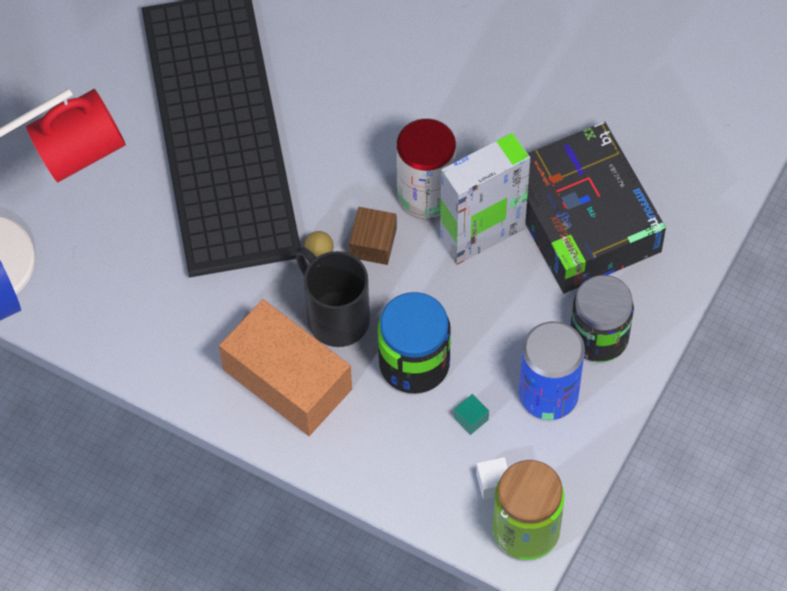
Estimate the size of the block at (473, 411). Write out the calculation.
Physical size ≈ 3.4 cm
Opposite edges: (460, 425), (482, 403)
Apparent size = √((482 − 460)² + (425 − 403)²) = 31 px
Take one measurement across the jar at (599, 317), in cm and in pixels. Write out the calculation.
Physical size ≈ 6.5 cm
Opposite edges: (572, 313), (631, 323)
Apparent size = √((631 − 572)² + (323 − 313)²) = 60 px
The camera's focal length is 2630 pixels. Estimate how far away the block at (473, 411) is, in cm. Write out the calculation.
Depth = focal length × physical size ÷ apparent size = 2630 × 3.4 ÷ 31 = 288.5 cm
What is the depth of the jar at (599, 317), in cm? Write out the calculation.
Depth = focal length × physical size ÷ apparent size = 2630 × 6.5 ÷ 60 = 284.9 cm
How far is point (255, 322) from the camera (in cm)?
286.8
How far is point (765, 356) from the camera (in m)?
3.771
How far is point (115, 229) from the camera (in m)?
2.994
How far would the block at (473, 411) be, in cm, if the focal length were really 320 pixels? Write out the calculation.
Depth = focal length × physical size ÷ apparent size = 320 × 3.4 ÷ 31 = 35.1 cm
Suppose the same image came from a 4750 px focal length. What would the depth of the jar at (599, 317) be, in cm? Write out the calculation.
Depth = focal length × physical size ÷ apparent size = 4750 × 6.5 ÷ 60 = 514.6 cm
